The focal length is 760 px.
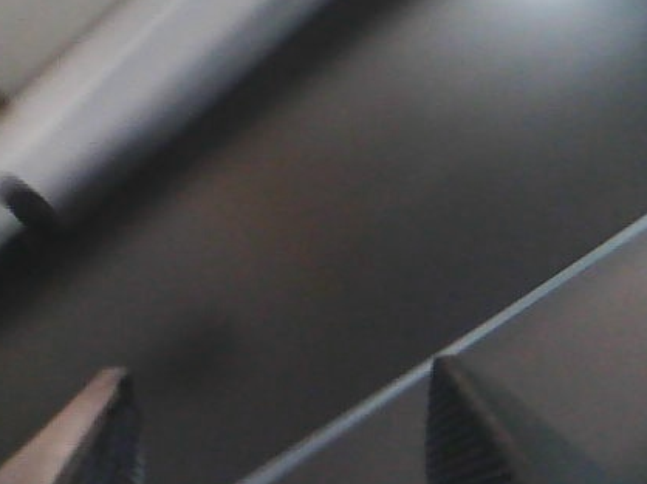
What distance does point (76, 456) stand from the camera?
0.285ft

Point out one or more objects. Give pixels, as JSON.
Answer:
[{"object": "dark grey panel", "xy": [392, 223]}]

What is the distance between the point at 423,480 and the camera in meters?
0.556

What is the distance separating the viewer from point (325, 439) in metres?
0.312

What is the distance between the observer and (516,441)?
0.092 metres

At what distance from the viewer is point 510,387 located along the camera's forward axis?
55.7 centimetres

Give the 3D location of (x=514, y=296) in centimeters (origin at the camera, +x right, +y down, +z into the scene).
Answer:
(7.6, 2.2, 31.0)

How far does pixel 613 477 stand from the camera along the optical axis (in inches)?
3.33

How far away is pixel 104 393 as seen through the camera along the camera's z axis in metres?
0.104

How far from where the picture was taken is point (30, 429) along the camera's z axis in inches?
30.29

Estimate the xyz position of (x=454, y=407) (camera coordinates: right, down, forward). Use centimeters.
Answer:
(1.8, 2.3, 10.6)
